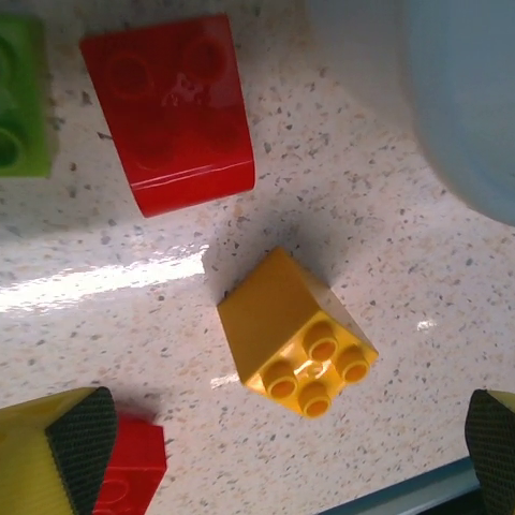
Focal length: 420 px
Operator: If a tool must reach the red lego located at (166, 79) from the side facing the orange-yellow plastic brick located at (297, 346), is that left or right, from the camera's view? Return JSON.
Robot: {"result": "right"}
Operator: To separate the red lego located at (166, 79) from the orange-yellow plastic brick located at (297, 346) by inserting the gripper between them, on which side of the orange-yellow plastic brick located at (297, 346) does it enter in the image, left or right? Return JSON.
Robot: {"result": "left"}
